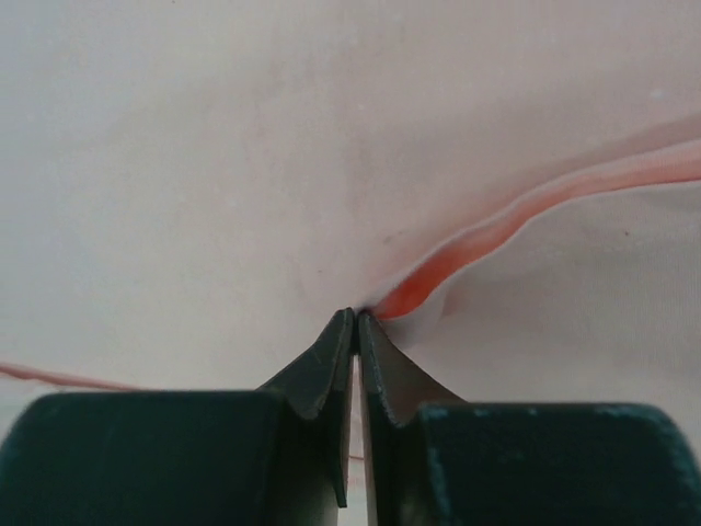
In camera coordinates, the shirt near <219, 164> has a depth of 178 mm.
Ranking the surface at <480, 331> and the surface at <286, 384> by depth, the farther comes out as the surface at <480, 331>.
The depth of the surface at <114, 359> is 240 mm.
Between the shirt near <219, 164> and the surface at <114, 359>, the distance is 138 mm.
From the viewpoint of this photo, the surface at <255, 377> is 208 mm away.
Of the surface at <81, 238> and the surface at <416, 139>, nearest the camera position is the surface at <416, 139>.
